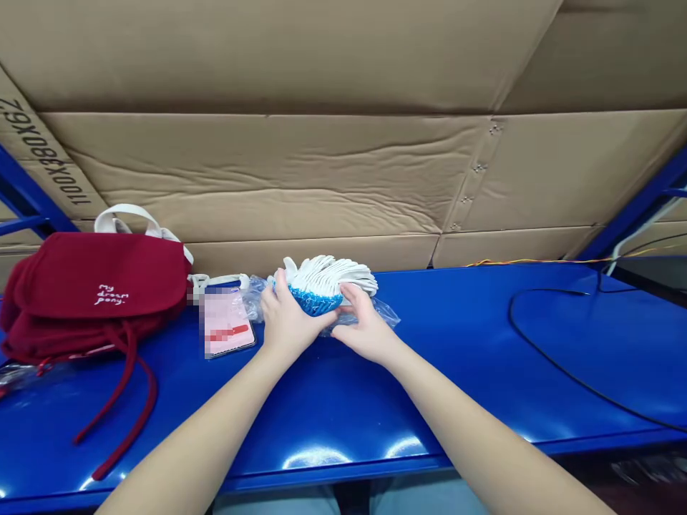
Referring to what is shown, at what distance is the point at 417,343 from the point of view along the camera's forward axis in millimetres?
402

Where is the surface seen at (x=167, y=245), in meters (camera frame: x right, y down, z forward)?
(-0.323, -0.030, 0.384)

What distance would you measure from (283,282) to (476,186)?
444 millimetres

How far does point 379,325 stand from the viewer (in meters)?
0.285

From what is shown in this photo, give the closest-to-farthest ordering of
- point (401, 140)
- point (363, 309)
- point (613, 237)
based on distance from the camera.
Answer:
point (363, 309) → point (401, 140) → point (613, 237)

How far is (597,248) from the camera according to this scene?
0.674 meters

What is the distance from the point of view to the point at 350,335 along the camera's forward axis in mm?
272

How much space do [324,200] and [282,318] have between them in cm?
29.3

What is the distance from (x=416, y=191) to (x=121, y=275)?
1.791 feet

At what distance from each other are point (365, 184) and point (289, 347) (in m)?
0.382

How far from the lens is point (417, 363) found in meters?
0.260

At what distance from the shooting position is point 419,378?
247mm

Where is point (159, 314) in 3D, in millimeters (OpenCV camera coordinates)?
(-301, 124, 340)

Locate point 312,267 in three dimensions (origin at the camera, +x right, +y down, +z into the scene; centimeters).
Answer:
(-5.6, 2.4, 39.5)

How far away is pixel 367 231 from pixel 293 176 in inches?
8.39

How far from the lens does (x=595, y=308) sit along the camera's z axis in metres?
0.480

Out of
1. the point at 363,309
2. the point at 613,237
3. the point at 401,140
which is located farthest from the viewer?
the point at 613,237

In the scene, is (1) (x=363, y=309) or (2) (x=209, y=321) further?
(2) (x=209, y=321)

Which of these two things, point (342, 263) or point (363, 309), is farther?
point (342, 263)

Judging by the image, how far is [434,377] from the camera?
0.816 ft

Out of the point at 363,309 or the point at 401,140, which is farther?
the point at 401,140

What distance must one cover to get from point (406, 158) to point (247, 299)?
43.4 cm

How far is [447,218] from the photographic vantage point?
510 mm
